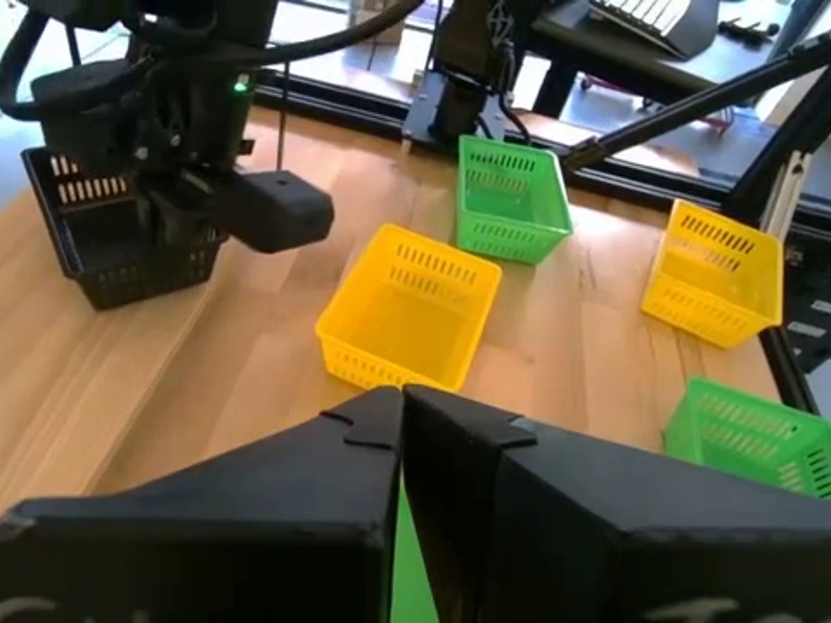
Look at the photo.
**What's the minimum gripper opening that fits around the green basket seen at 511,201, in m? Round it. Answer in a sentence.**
The width across the green basket seen at 511,201 works out to 0.12 m.

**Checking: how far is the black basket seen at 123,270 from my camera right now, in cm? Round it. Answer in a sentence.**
From where the picture was taken, the black basket seen at 123,270 is about 40 cm away.

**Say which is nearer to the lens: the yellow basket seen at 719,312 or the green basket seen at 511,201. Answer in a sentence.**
For the yellow basket seen at 719,312 versus the green basket seen at 511,201, closer to the camera is the yellow basket.

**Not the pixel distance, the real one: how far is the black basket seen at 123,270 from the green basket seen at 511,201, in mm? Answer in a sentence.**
The distance of the black basket seen at 123,270 from the green basket seen at 511,201 is about 474 mm.

